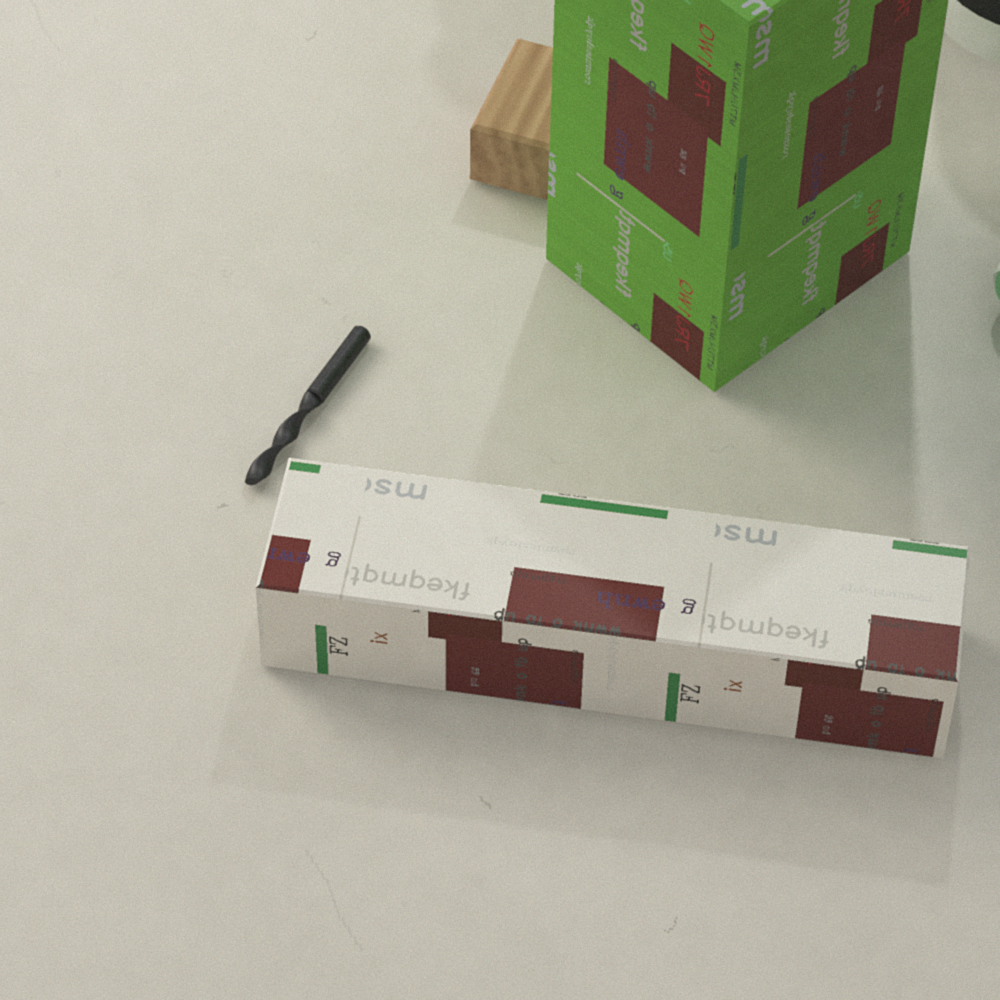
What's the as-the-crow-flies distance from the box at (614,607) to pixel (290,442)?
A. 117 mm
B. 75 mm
A.
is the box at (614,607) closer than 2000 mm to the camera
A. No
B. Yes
B.
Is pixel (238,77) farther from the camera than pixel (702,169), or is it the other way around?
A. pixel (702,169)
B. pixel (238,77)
B.
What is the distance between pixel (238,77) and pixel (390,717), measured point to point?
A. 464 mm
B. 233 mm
B.
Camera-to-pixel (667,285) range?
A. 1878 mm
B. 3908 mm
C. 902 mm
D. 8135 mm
C.
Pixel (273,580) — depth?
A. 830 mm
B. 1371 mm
A.
